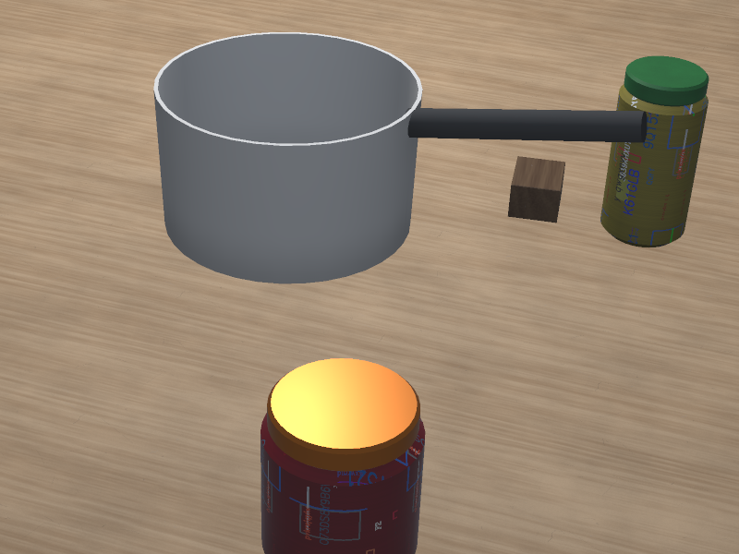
> So how far away from us is the block seen at <536, 189> in this picture?
107.8 centimetres
> Which is closer to the camera if you compare the jar seen at <341, 461> and the pot seen at <318, 185>?
the jar
> Would the spot at <70, 75> be more than 90 centimetres from the camera in this shot? (Y/N)
Y
> i need the depth for the spot at <299, 368>
74.3 centimetres
> depth of the spot at <194, 99>
108.8 centimetres
